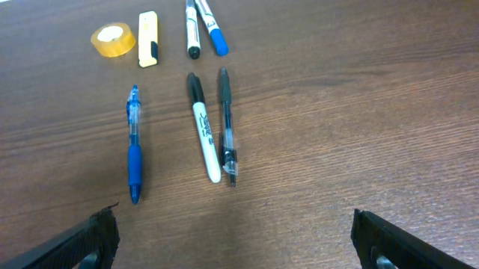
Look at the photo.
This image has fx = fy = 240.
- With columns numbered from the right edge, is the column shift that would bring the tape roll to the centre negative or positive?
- Negative.
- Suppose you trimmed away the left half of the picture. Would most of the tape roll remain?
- No.
